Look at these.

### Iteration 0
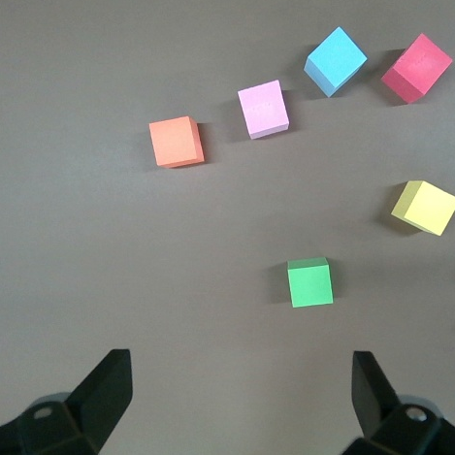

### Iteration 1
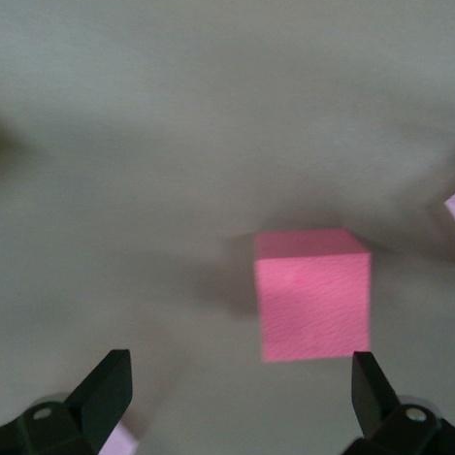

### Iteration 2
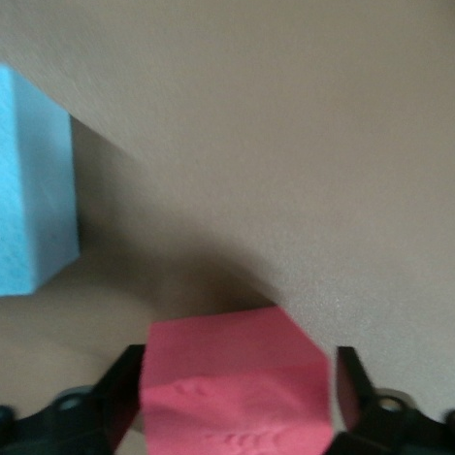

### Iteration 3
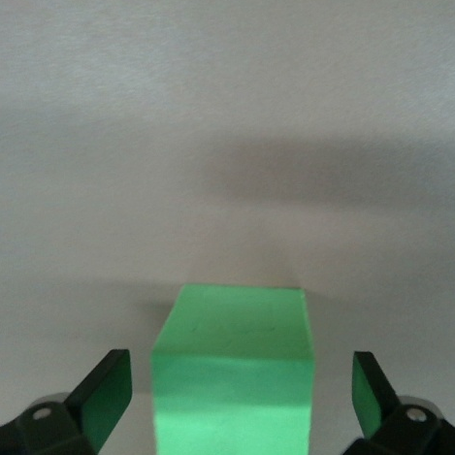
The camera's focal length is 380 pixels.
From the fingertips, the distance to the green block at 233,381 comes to 2.4 cm.
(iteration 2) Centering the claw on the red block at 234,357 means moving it 0.0 cm to the left and 2.1 cm up.
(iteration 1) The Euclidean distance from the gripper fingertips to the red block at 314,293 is 5.6 cm.
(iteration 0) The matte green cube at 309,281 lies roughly 40.9 cm from the fingertips.
